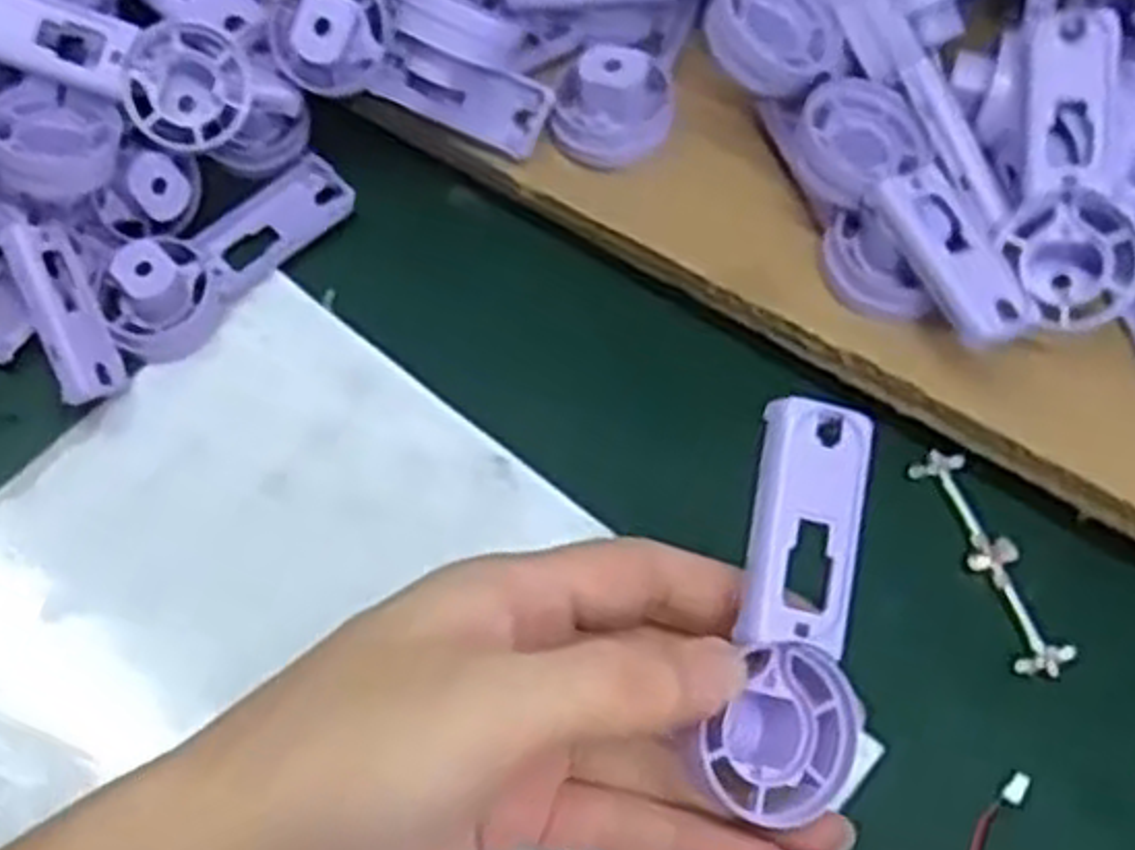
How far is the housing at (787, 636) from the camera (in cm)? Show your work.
Edges: (846, 410), (759, 829)
Real span ≈ 9.7 cm
Span in pixels = sqrt((846 - 759)^2 + (829 - 410)^2) = 428 px
Focal length ≈ 1320 px
Depth = focal length * real span / span in pixels = 1320 * 9.7 / 428 = 29.9 cm
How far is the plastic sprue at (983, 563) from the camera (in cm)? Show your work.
Edges: (925, 454), (1056, 679)
Real span ≈ 7.7 cm
Span in pixels = sqrt((1056 - 925)^2 + (679 - 454)^2) = 260 px
Depth = focal length * real span / span in pixels = 1320 * 7.7 / 260 = 39.1 cm
